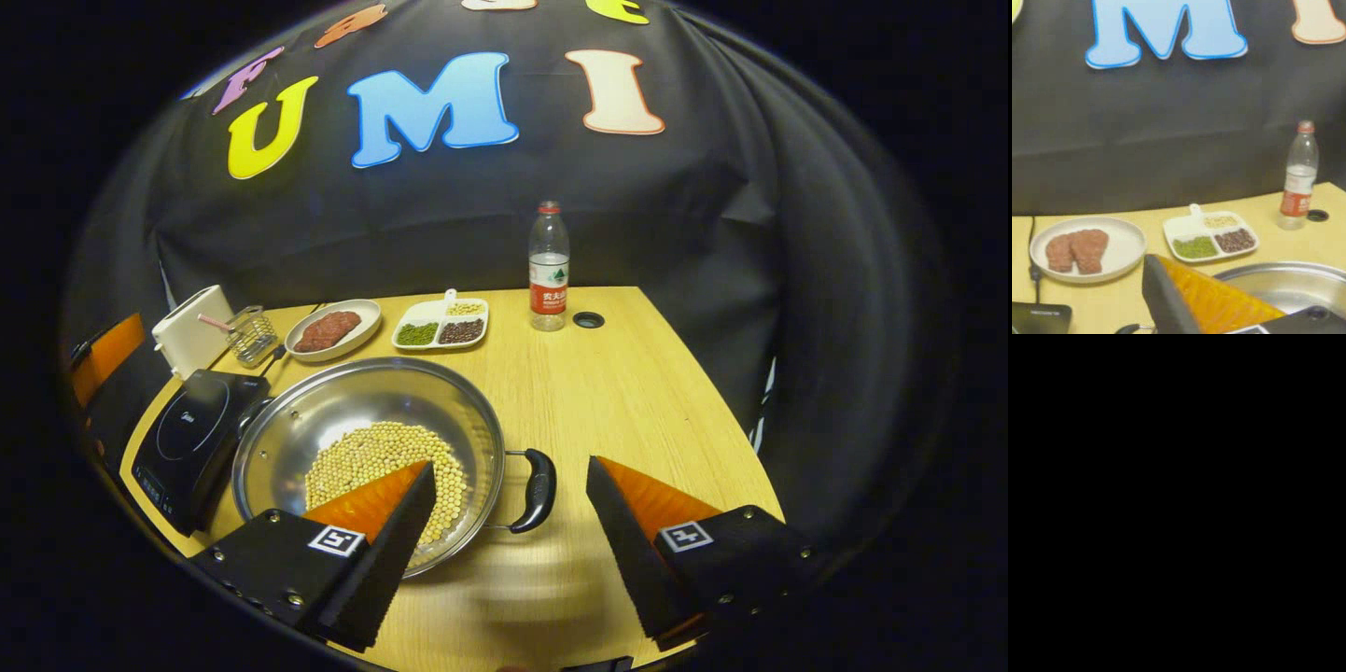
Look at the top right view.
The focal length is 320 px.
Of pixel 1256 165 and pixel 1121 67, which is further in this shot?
pixel 1256 165

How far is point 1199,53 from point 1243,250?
0.470 m

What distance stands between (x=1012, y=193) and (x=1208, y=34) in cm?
63.1

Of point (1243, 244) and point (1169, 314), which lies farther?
point (1243, 244)

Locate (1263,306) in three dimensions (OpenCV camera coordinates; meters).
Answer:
(0.039, 0.062, 0.114)

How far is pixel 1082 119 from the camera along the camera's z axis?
2.162 feet

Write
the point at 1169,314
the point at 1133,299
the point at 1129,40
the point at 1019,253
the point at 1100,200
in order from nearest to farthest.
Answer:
the point at 1169,314 → the point at 1133,299 → the point at 1019,253 → the point at 1129,40 → the point at 1100,200

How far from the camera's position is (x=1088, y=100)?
25.52 inches

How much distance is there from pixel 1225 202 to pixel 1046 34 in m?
0.605

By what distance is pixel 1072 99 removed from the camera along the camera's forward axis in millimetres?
638

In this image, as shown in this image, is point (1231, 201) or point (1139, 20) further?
point (1231, 201)

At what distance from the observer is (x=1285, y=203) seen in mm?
639

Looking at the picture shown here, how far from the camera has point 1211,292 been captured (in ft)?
0.426

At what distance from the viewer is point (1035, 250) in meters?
0.552

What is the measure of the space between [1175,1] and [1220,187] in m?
0.504

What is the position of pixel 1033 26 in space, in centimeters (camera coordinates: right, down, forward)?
(-29.3, -34.3, 56.0)

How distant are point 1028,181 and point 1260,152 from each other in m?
0.573

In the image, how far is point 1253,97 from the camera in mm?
737

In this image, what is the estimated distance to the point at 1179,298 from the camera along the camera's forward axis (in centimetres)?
12.3

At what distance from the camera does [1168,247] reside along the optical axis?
611 mm

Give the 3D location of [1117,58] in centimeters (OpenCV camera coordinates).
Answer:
(-12.3, -26.5, 63.7)

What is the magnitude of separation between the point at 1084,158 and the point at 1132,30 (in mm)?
343

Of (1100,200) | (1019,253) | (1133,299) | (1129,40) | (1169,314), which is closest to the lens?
(1169,314)
